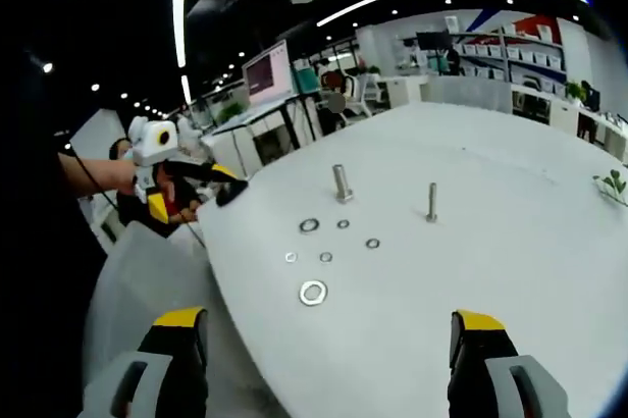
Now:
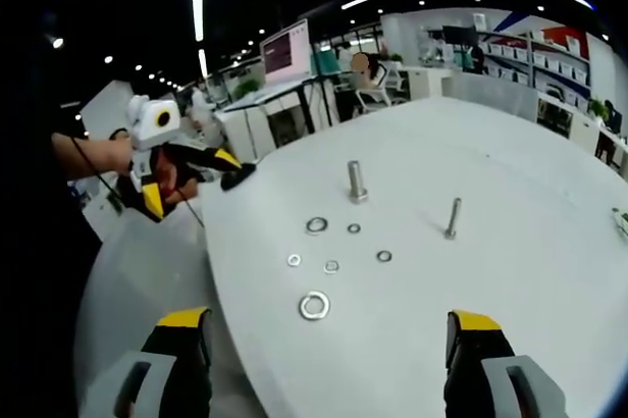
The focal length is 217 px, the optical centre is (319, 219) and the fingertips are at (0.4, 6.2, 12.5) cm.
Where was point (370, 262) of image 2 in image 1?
[360, 250]
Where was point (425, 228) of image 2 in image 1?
[409, 217]
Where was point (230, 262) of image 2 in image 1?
[232, 267]
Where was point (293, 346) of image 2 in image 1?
[295, 331]
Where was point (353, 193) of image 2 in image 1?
[340, 194]
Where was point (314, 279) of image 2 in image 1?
[310, 271]
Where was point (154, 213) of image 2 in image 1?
[159, 220]
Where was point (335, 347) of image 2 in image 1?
[335, 328]
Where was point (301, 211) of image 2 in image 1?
[293, 215]
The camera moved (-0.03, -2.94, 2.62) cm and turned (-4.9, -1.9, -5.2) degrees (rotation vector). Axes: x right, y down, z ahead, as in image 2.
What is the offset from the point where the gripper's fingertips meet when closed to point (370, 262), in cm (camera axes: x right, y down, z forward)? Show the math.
In image 1: (360, 250)
Lens distortion: small
Without the rotation = (360, 250) rotated by (4.9, 1.9, 5.2) degrees = (365, 235)
Disparity in y = 235 - 262 = -27 px
Pixels from centre = 235 - 219 = 16 px
Depth = (focal length × move down - pixels from centre × move ahead) / disparity = (217 × (-2.94) - 16 × 2.62) / (-27) = (-637.98 - 41.92) / (-27) = -679.9 / (-27) = 25.2 cm
Right of the camera ≈ 6.1 cm
Down from the camera ≈ 5.1 cm
Offset = (right, down, depth) - fingertips = (6.1, 5.1, 25.2) - (0.4, 6.2, 12.5) = (5.7, -1.1, 12.7) cm
Between the fingers? no
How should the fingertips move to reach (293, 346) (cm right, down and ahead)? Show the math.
In image 1: (295, 331)
Lens distortion: too large to triangulate
Depth by eye ≈ 19.2 cm
Right of the camera ≈ -2.7 cm
Down from the camera ≈ 12.8 cm
Offset = (right, down, depth) - fingertips = (-2.7, 12.8, 19.2) - (0.4, 6.2, 12.5) = (-3.1, 6.6, 6.7) cm
Between the fingers? no
